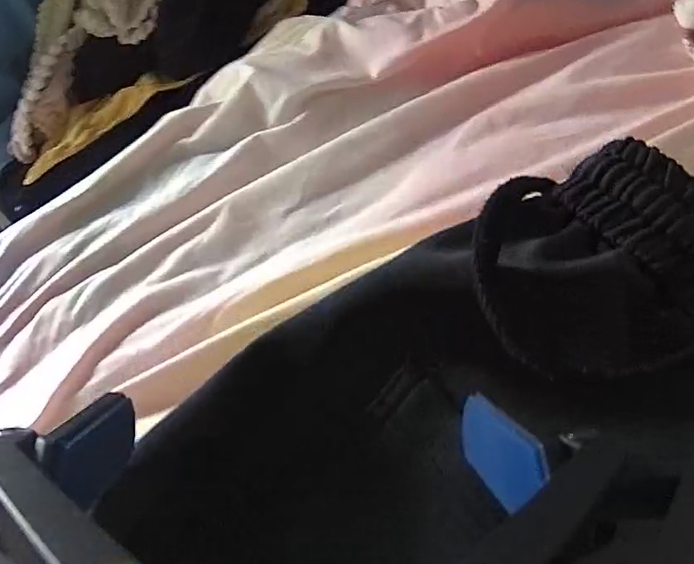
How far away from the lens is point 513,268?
0.662ft

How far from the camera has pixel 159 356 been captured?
35.8 cm

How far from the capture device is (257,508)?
209 millimetres

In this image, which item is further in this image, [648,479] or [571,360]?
[571,360]

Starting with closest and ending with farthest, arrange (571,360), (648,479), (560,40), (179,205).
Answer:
(648,479)
(571,360)
(560,40)
(179,205)

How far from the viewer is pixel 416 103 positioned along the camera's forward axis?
1.331 feet

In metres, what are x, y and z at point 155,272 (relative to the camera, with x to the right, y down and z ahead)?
(-0.136, -0.007, 0.426)

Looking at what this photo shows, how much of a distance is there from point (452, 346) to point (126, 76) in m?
1.099

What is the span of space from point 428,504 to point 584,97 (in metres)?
0.278

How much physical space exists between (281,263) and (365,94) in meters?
0.156

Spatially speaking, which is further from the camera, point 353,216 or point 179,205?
point 179,205

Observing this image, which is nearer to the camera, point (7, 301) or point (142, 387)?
point (142, 387)

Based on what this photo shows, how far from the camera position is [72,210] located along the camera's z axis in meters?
0.507

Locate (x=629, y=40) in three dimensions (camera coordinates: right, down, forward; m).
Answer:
(0.196, -0.161, 0.369)

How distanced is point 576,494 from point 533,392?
12.4 centimetres

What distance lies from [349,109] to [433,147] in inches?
3.33

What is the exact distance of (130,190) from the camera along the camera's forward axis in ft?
1.634

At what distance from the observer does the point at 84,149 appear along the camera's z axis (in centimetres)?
108.9

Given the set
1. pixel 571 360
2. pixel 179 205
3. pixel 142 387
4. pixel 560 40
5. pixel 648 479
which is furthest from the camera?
pixel 179 205

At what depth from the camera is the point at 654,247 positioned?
0.198 meters

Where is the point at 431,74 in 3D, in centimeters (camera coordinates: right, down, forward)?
(6.2, -14.7, 41.9)

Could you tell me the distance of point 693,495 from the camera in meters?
0.071

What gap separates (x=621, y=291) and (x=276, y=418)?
12.7 centimetres
